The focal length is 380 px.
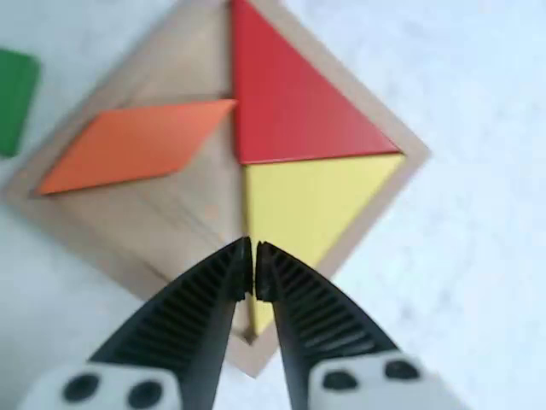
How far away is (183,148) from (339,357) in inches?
3.93

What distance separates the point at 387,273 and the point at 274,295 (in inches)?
3.11

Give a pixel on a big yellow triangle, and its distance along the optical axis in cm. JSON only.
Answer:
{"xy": [316, 196], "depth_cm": 15.8}

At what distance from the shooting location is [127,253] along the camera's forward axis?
14.9 centimetres

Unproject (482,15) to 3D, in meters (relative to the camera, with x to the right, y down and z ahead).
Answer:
(0.094, -0.089, 0.182)

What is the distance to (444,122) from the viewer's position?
6.98 inches

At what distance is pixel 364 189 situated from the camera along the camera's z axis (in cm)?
16.1

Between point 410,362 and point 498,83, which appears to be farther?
point 498,83

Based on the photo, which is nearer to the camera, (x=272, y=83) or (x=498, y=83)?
(x=272, y=83)

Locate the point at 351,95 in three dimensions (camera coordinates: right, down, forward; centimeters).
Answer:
(3.0, -4.8, 16.8)

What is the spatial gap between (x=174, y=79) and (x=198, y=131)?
24 mm

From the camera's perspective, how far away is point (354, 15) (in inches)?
6.66

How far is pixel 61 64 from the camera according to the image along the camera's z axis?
0.145m

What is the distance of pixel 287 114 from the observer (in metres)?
0.155

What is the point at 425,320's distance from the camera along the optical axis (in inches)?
6.82

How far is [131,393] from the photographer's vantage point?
6.7cm

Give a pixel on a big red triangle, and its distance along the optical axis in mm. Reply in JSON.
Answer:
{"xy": [285, 102], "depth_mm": 155}

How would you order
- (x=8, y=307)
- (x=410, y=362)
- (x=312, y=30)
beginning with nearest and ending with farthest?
1. (x=410, y=362)
2. (x=8, y=307)
3. (x=312, y=30)

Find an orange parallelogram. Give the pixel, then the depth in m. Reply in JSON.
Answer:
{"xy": [136, 145], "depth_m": 0.144}

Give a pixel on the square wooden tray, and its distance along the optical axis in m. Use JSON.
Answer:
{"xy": [171, 213], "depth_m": 0.152}

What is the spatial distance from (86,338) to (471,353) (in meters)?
0.165
